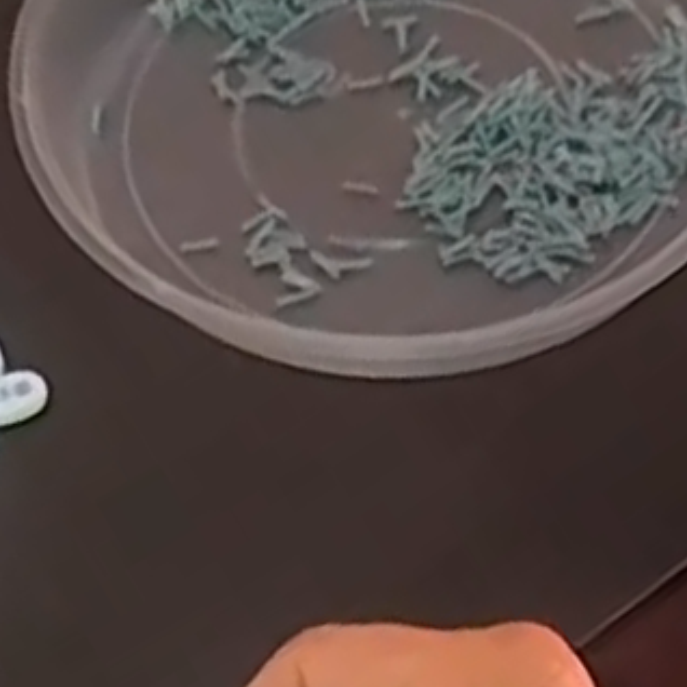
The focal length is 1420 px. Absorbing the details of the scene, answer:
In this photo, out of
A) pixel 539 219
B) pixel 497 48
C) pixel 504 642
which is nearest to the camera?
pixel 504 642

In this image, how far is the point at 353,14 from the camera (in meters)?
0.508

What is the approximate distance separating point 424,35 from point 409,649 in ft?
0.937

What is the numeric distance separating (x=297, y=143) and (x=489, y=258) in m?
0.080

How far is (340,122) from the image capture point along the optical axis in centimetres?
48.0

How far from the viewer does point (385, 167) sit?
1.530 ft

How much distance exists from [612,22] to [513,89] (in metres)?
0.049

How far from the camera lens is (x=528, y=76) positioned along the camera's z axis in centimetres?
47.6

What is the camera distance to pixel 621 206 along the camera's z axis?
1.470 ft

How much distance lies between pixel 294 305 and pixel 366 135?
2.89 inches

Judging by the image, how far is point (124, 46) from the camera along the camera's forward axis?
0.502m

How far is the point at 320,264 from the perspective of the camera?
1.455ft

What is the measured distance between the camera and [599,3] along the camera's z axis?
1.647 ft

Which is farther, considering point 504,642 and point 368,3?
point 368,3

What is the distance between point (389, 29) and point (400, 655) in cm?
29.0

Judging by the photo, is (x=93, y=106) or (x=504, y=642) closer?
(x=504, y=642)

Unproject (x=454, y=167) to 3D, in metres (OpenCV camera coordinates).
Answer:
(0.036, -0.056, 0.464)

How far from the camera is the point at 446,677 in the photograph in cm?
25.7

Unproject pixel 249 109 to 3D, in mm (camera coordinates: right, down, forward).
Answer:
(-31, -78, 487)

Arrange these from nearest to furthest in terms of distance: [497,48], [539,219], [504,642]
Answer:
[504,642] → [539,219] → [497,48]

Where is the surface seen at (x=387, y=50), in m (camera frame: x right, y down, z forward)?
(0.015, -0.099, 0.495)

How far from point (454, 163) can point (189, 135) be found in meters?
0.089
